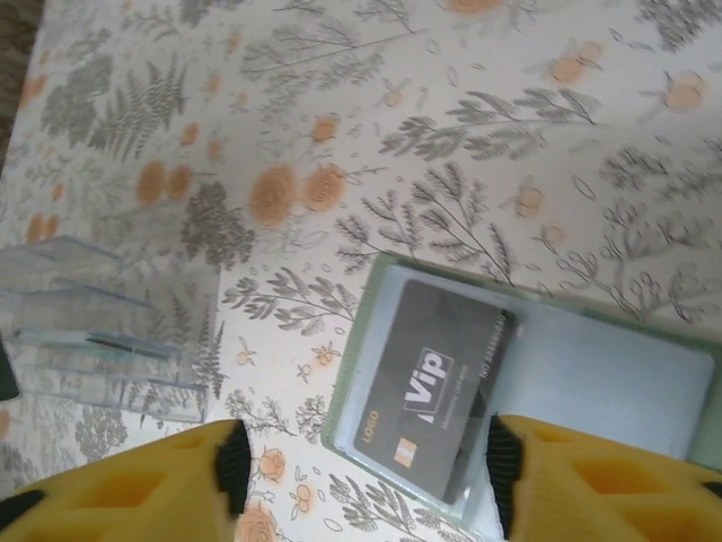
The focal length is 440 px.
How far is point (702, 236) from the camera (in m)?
0.16
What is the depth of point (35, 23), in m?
0.63
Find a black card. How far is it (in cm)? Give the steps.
Location: (440, 364)
Edges: (402, 476), (461, 296)
Apparent span = √((461 - 402)² + (476 - 296)²) = 189 px
Actual span ≈ 8.4 cm
Distance from the camera = focal length × actual span / apparent span = 440 × 8.4 / 189 = 19.6 cm
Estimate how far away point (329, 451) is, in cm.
22.9
